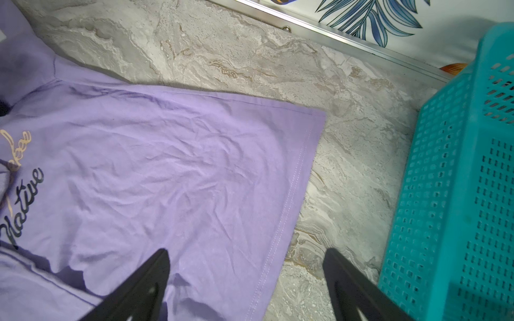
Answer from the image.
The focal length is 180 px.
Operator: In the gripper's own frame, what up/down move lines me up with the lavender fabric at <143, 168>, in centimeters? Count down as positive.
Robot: +4.6
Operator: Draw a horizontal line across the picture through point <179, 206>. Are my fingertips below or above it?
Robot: below
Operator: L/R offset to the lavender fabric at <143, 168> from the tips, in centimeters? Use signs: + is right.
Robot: -15.8
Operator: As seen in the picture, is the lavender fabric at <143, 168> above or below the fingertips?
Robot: above
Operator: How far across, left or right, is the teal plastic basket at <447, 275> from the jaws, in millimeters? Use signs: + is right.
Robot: +170
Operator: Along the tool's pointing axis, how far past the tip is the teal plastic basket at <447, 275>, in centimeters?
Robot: 3.5
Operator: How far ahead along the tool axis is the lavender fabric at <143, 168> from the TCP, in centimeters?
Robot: 16.8
